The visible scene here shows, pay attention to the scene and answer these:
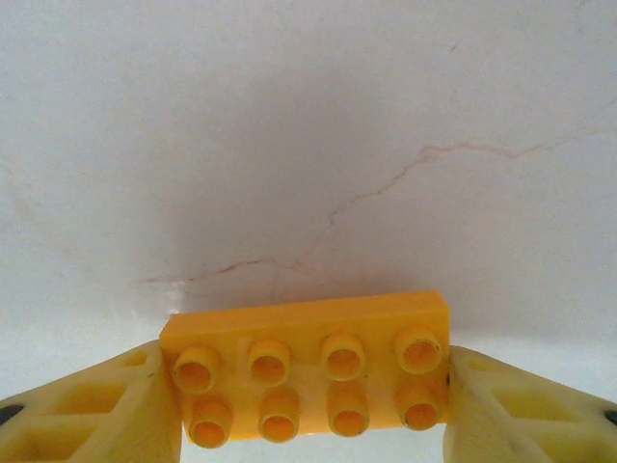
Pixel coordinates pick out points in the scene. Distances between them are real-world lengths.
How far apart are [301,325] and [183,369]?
0.03 meters

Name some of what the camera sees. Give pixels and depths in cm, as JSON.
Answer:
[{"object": "flat yellow plastic brick", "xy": [308, 371], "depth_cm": 8.7}]

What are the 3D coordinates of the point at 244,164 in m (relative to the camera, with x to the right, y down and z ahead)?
(-0.016, -0.017, 0.095)

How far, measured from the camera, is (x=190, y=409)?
7.8 cm

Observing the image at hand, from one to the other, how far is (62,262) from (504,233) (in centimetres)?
12.0

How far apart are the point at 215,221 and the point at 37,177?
0.156 feet

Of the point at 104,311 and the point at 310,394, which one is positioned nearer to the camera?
the point at 310,394

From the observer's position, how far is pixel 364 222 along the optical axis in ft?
0.32

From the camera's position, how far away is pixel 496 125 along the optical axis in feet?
0.30

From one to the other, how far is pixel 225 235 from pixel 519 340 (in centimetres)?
8.8

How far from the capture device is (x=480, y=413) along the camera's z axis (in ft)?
0.20

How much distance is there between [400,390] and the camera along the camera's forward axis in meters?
0.09

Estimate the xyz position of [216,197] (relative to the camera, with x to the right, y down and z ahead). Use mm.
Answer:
(-23, -9, 98)

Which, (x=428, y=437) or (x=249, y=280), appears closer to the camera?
(x=428, y=437)

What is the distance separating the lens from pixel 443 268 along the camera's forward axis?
0.334ft

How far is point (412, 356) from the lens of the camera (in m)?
0.08

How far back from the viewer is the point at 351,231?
0.326 feet

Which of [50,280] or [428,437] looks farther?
[50,280]
